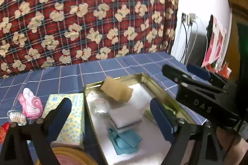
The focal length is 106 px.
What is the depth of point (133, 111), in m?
0.210
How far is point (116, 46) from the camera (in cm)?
52.3
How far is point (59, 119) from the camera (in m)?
0.080
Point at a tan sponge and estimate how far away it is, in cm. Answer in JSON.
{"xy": [117, 91], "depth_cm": 23.8}
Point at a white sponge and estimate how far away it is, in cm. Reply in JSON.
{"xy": [125, 116], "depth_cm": 19.8}
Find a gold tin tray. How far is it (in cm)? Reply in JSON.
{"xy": [157, 86], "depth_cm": 27.4}
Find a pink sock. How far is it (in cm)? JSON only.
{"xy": [30, 104], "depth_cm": 20.7}
